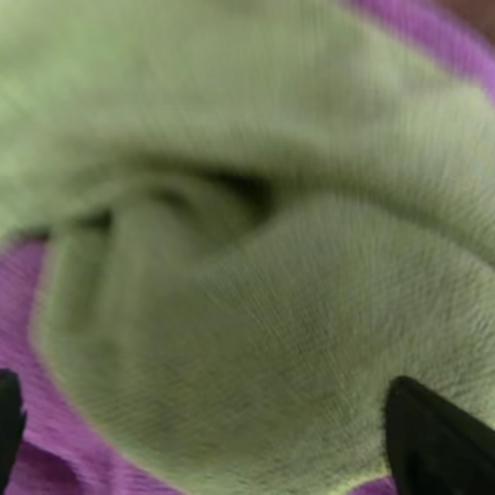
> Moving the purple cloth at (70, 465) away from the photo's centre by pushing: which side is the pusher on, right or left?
right
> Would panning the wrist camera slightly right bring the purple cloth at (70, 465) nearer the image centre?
no
